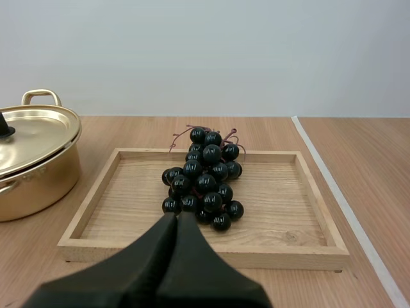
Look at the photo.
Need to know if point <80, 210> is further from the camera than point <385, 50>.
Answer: nope
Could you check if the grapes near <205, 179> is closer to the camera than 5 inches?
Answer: nope
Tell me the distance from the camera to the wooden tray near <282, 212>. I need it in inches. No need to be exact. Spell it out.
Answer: eleven inches
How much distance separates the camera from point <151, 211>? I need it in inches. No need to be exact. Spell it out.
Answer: eleven inches
